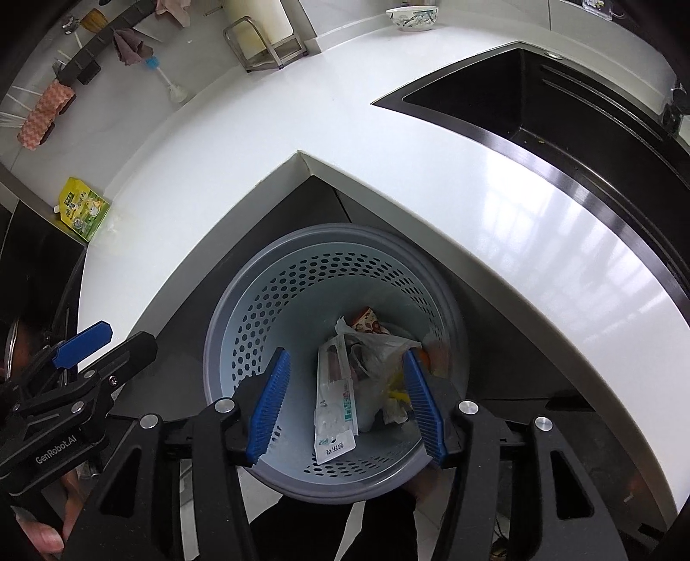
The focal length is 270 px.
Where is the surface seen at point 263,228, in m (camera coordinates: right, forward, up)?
(-0.090, 0.272, 0.071)

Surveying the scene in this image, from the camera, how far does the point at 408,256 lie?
22.1 cm

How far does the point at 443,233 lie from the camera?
14.9 cm

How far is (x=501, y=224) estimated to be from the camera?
0.138m

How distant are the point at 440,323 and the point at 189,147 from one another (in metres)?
0.485

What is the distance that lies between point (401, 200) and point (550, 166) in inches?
4.99

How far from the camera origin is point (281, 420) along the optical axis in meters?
0.309

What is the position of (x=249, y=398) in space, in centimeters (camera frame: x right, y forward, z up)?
(-3.5, 8.5, -3.7)

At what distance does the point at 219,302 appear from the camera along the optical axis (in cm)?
27.7

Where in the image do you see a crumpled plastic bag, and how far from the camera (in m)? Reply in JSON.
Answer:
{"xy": [375, 348], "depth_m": 0.416}

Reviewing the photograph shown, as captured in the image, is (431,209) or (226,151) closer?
(431,209)

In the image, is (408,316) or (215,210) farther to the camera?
(408,316)

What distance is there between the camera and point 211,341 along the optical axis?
26.4 centimetres

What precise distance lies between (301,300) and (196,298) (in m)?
0.144

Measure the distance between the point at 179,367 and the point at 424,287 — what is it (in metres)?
0.336

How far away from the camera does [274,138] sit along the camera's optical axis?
0.257 meters

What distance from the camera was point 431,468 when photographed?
69.4 centimetres
